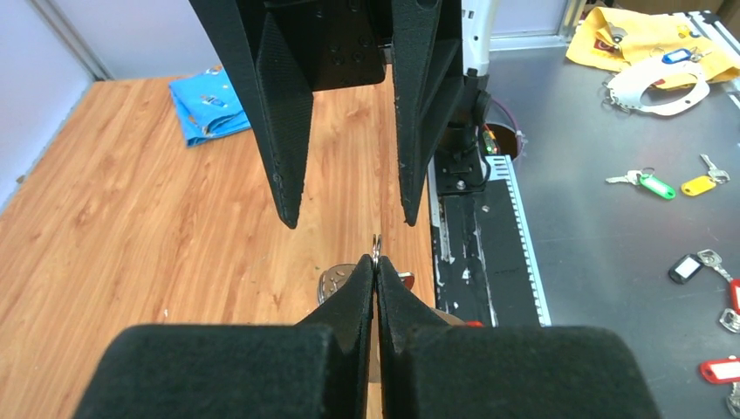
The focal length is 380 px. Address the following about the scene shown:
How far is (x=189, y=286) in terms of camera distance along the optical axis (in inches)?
20.11

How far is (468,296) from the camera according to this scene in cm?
46.7

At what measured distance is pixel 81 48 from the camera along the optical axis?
2.613ft

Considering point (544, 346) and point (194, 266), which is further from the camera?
point (194, 266)

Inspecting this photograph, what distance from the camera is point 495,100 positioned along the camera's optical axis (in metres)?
0.655

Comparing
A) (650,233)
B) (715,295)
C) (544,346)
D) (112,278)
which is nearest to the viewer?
(544,346)

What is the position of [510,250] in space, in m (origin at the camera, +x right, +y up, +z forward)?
(0.176, -0.048, 0.494)

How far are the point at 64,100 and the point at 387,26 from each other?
90.5cm

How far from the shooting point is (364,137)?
2.104 feet

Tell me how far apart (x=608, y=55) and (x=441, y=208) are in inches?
18.45

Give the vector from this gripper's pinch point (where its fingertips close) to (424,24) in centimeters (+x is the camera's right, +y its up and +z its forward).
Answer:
(1.6, 8.0, -2.6)

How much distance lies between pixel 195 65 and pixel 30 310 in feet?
1.876

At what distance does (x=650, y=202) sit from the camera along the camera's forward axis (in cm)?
51.7

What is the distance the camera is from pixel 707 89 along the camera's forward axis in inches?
24.24

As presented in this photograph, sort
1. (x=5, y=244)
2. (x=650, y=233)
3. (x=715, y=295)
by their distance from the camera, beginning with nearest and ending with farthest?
1. (x=715, y=295)
2. (x=650, y=233)
3. (x=5, y=244)

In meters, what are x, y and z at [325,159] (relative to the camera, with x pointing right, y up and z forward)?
(-0.085, 0.089, 0.621)

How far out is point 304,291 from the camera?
492 millimetres

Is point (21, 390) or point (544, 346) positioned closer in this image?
point (544, 346)

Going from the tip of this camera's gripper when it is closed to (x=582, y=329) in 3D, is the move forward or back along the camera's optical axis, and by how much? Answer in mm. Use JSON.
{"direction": "back", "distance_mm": 115}

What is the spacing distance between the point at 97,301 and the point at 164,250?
0.344ft

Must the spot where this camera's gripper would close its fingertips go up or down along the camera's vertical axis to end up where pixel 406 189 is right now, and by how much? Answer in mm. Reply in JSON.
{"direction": "up", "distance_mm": 27}

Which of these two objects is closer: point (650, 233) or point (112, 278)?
point (650, 233)

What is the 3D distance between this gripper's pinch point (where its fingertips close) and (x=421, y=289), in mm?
344

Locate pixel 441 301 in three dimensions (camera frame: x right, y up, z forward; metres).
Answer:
(0.080, -0.110, 0.469)

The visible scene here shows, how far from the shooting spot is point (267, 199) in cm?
58.5

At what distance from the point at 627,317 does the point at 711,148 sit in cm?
32.8

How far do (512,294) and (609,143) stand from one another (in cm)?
31.2
